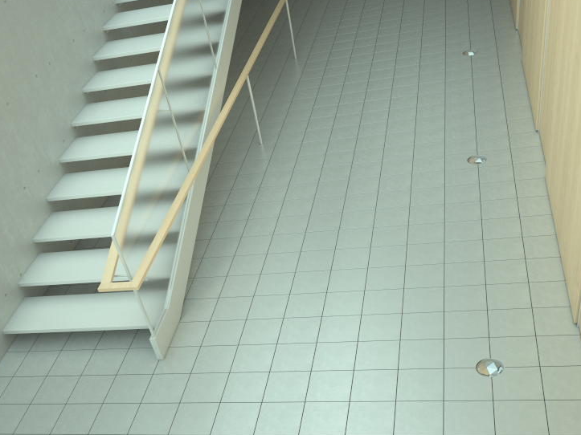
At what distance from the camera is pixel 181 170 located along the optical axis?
6305 millimetres

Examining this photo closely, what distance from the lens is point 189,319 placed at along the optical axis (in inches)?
230

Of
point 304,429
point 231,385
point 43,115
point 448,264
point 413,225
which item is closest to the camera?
point 304,429

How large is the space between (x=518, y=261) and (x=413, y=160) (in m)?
2.13

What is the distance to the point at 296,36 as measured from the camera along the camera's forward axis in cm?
1173

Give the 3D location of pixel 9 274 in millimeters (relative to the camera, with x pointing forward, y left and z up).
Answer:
(6146, 2526, -509)

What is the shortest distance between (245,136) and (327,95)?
4.30 ft

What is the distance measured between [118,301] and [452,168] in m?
3.59

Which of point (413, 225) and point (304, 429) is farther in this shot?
point (413, 225)

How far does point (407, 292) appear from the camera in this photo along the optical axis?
18.5 feet

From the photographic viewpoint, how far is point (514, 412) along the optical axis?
4.33 metres

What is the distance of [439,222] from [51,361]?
3.67 metres

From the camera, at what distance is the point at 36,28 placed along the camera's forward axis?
7193 millimetres

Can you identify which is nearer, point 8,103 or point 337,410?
point 337,410

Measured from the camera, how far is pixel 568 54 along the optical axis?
554cm

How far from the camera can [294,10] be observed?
508 inches

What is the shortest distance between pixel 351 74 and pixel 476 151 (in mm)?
2966

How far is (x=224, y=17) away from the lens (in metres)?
7.98

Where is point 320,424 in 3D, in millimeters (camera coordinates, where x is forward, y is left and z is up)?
(4524, -209, -1406)

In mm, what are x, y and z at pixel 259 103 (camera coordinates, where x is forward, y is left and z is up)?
(9704, 411, 1447)

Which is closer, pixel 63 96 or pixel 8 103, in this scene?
pixel 8 103

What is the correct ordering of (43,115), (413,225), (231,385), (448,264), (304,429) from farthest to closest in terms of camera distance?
(43,115) → (413,225) → (448,264) → (231,385) → (304,429)

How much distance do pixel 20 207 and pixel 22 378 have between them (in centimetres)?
170
